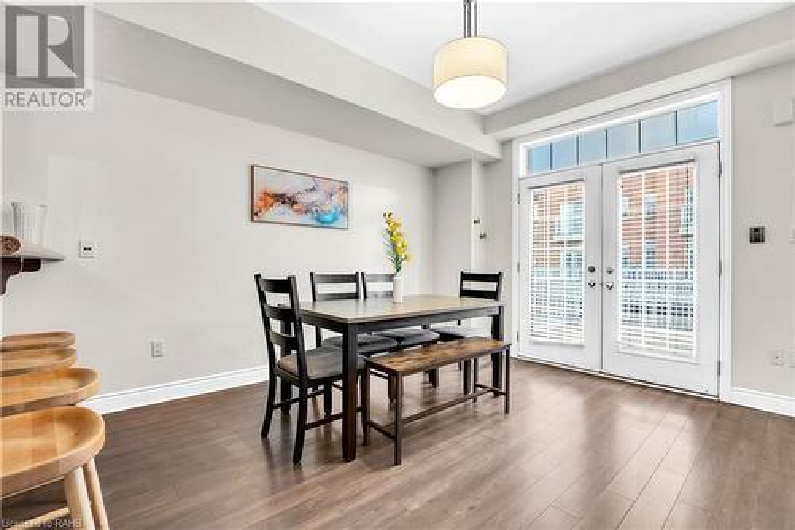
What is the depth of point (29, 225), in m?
2.273
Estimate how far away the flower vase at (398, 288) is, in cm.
277.7
